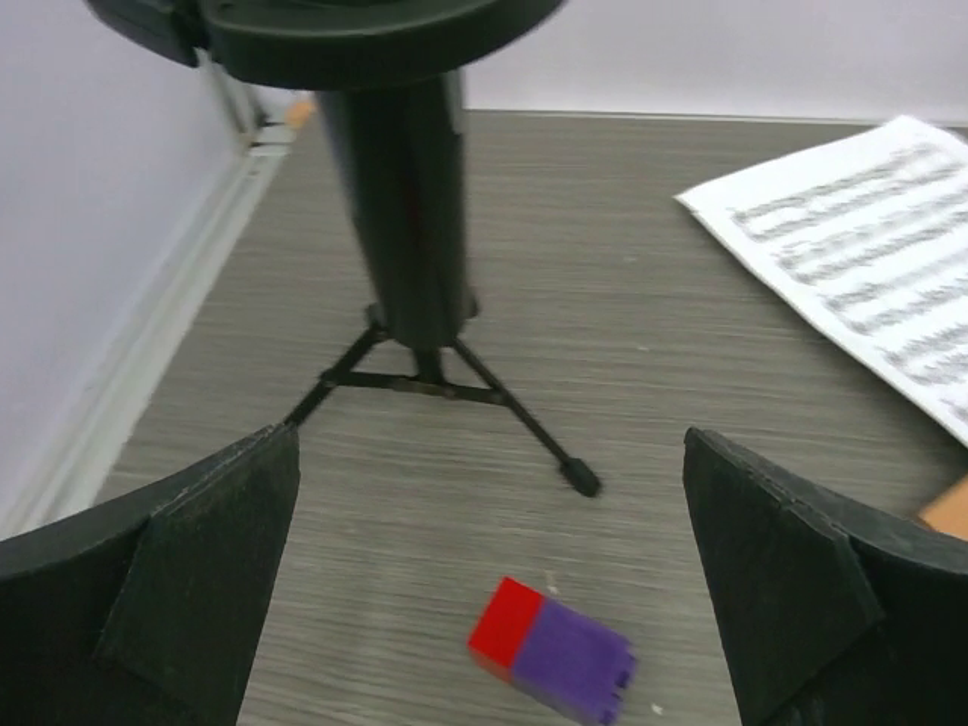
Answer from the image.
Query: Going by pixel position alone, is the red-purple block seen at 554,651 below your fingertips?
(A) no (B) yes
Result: (B)
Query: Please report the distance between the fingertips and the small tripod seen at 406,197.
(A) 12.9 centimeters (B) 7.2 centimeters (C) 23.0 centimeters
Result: (B)
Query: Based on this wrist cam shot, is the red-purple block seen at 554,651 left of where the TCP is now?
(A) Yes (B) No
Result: (B)
